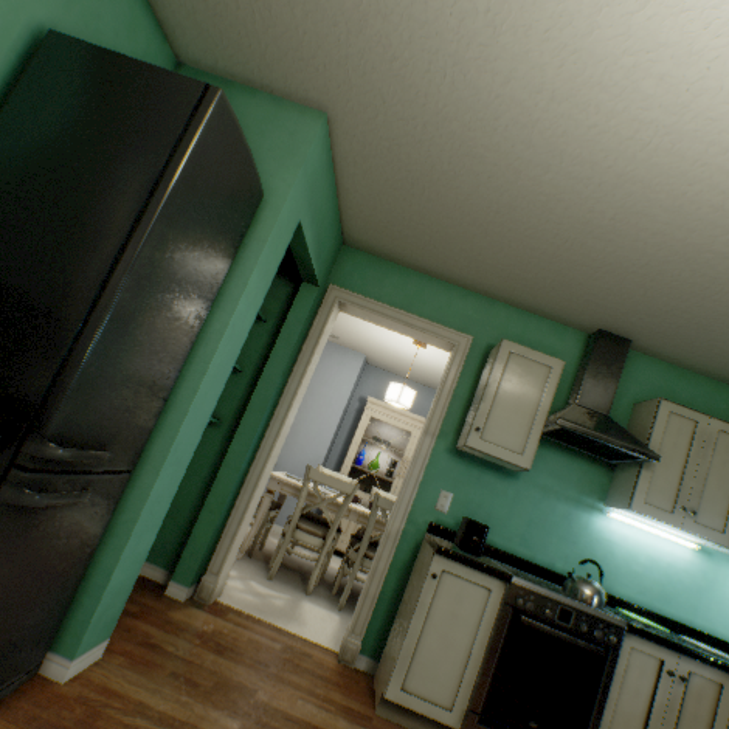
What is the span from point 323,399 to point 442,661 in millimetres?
4248

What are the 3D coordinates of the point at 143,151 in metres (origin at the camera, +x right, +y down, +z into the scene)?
(-0.66, -0.64, 1.51)

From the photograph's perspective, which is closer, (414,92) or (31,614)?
(31,614)

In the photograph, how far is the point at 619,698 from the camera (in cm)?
240

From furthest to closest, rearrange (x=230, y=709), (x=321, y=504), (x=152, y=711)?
(x=321, y=504) > (x=230, y=709) > (x=152, y=711)

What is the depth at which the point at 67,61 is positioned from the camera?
5.19ft

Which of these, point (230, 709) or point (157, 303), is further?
point (230, 709)

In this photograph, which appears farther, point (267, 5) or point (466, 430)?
point (466, 430)

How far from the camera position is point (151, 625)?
8.08ft

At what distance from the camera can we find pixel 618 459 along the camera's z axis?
3012mm

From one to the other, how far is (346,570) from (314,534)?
0.42m

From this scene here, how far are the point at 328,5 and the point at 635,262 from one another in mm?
1752

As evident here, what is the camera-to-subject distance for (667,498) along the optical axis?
2824 mm

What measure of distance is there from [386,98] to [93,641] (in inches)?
95.5

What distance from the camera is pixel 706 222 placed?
1978 mm

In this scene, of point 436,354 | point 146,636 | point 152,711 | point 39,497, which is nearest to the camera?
point 39,497

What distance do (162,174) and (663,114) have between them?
1.59m

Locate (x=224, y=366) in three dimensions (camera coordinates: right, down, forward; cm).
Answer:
(-61, 1, 217)

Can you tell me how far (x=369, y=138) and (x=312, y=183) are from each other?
341mm

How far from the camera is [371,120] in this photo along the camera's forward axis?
7.16 ft

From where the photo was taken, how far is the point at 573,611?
2436 mm

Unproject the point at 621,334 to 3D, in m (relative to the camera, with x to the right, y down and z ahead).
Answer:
(1.65, -0.19, 3.18)

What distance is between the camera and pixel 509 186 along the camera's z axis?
7.36ft
